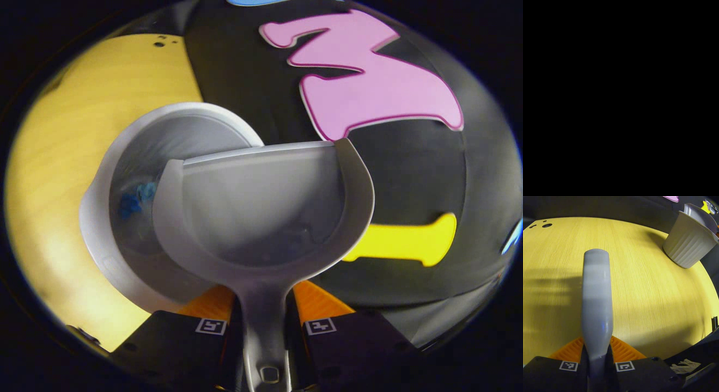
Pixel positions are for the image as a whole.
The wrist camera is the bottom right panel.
how far away is the yellow desktop seen at column 525, row 306 from point column 606, row 347
Use cm.
It's about 18.6 centimeters.
Which is further off, the yellow desktop seen at column 525, row 306 or the grey broom seen at column 596, row 299?
Looks like the yellow desktop.
How far does point column 552, row 279 lie from the point of view of this shot? Use cm.
Roughly 19.4 centimeters.
what is distance of point column 578, row 231 to the camera
Use cm.
Estimated at 30.5 centimeters.
How far from the camera would you say point column 651, row 269 is? Use cm.
I'd say 30.3 centimeters.
point column 532, row 249 vs point column 659, row 228, which is further away
point column 659, row 228
